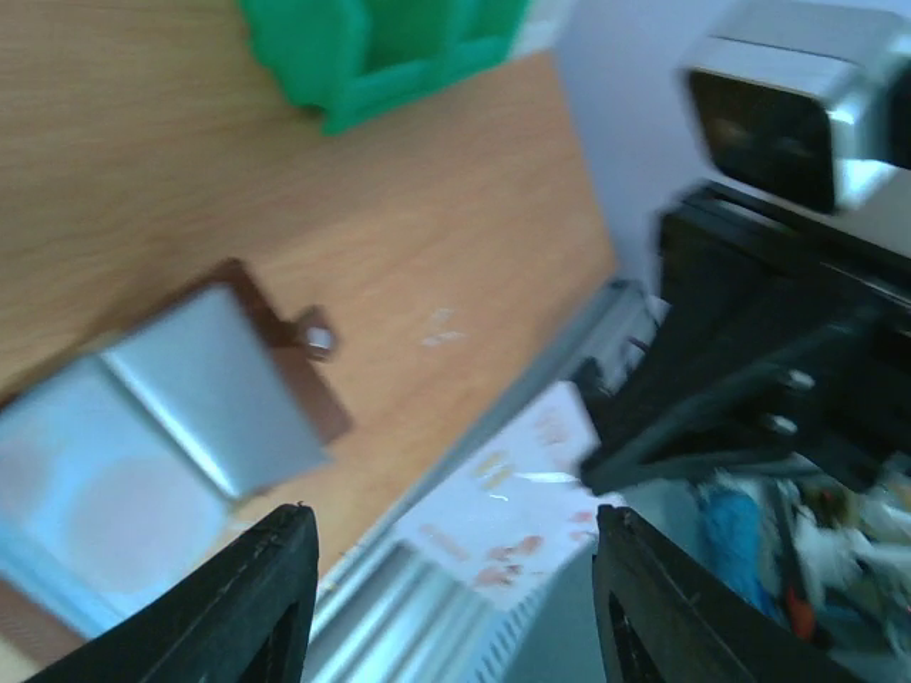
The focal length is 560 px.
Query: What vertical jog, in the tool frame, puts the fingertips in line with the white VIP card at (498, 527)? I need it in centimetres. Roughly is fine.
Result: 4 cm down
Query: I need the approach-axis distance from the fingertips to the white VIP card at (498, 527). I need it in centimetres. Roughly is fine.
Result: 4 cm
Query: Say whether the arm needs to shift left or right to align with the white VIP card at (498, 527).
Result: right
